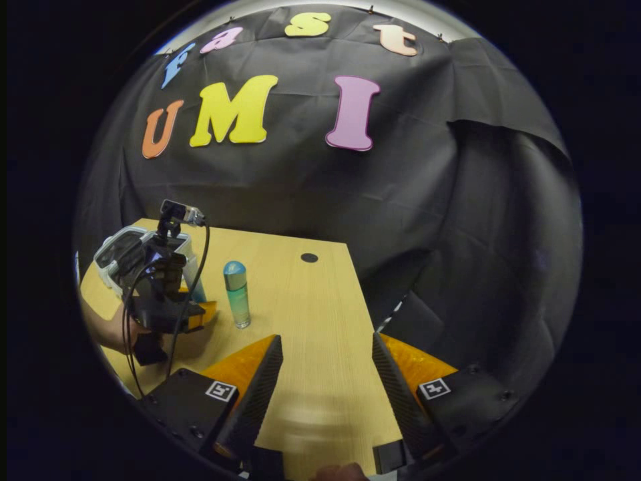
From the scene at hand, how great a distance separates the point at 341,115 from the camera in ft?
2.133

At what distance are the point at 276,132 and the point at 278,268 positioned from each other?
526 millimetres

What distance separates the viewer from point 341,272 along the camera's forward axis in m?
0.654

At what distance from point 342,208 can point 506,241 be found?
59.5 cm

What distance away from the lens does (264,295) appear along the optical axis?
0.497 meters

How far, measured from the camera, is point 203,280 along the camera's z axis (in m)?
0.506

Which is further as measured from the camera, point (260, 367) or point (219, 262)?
point (219, 262)

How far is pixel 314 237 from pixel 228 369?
767 mm

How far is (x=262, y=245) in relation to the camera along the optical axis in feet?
2.428

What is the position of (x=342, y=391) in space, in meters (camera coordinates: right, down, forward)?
(0.036, 0.276, 0.276)

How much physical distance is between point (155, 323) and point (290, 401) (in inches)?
9.27

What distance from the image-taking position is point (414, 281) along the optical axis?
3.142 ft

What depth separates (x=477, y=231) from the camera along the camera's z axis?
2.087 ft

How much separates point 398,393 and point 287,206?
77.0 centimetres

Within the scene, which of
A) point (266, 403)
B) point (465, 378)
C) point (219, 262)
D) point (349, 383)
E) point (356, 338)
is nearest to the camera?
point (465, 378)

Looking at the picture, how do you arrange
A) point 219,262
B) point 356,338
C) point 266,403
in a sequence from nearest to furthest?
point 266,403
point 356,338
point 219,262

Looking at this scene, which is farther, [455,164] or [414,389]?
[455,164]

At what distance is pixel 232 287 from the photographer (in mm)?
326

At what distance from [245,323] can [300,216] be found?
519 millimetres

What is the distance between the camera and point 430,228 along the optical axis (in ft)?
2.774

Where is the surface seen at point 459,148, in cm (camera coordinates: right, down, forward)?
(56.3, -44.6, 69.7)

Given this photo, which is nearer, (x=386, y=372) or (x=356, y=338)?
(x=386, y=372)

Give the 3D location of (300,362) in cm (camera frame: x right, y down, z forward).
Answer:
(-3.6, 24.1, 32.9)
